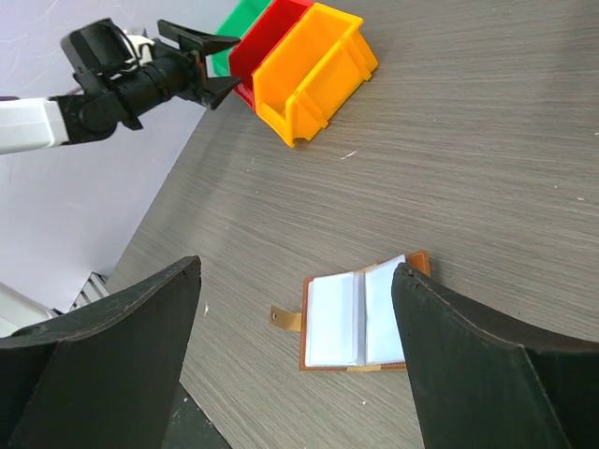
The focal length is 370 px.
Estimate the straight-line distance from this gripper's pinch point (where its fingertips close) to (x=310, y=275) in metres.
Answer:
0.291

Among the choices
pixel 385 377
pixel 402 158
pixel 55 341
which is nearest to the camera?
pixel 55 341

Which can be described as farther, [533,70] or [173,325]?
[533,70]

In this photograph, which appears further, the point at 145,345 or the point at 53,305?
the point at 53,305

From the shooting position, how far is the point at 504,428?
0.230 ft

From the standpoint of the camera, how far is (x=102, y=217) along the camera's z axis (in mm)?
757

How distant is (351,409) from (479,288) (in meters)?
0.163

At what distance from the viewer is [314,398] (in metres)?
0.371

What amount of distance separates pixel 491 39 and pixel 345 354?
38.8cm

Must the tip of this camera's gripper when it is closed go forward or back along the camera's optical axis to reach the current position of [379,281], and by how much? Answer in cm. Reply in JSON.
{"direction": "forward", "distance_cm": 21.4}

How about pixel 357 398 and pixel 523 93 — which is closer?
pixel 357 398

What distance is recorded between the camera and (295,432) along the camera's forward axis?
0.369 m

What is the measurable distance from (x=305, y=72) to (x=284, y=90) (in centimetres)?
4.3

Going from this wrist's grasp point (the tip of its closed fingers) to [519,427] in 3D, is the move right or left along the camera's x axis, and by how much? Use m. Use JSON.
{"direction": "right", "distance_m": 0.043}

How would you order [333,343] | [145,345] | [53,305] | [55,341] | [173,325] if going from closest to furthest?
[55,341]
[145,345]
[173,325]
[333,343]
[53,305]

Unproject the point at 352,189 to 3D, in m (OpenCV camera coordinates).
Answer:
(0.063, -0.043, 0.452)

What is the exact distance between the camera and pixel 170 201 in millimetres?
707

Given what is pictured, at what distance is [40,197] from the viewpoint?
2.214 ft

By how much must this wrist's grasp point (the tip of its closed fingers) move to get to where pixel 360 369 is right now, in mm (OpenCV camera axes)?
(60, 122, 200)

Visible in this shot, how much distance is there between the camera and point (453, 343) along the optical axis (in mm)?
89

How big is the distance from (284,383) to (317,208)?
0.212 m

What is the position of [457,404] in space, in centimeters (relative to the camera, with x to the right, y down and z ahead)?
(3.7, 4.3, 8.7)

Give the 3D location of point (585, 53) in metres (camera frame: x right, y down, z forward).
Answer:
(0.274, -0.164, 0.350)

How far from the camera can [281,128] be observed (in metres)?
0.527

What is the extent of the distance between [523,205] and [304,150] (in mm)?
299

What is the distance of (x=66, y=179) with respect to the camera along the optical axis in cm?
69.4

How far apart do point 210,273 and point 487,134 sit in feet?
1.335
